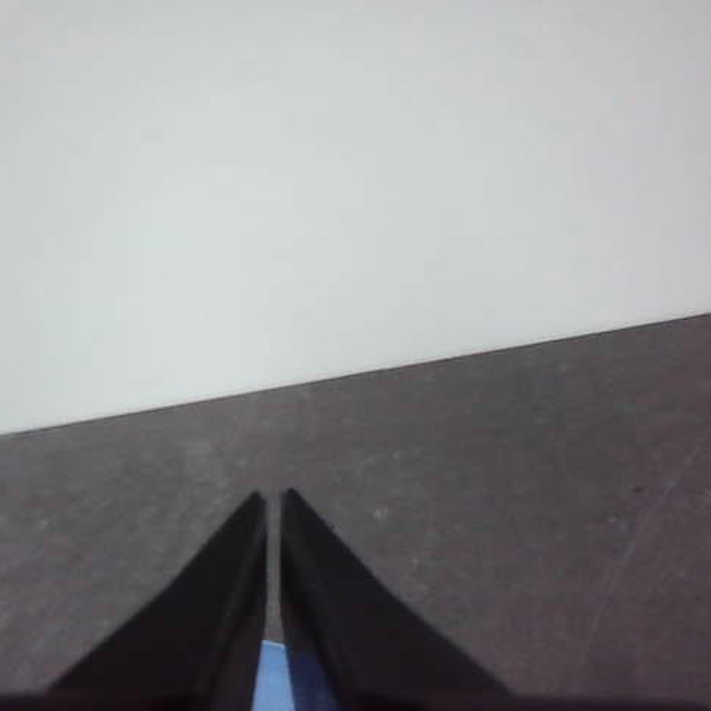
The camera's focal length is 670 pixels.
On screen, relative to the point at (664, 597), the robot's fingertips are higher.
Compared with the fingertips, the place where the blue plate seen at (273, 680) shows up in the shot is lower.
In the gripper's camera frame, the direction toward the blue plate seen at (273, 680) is down.
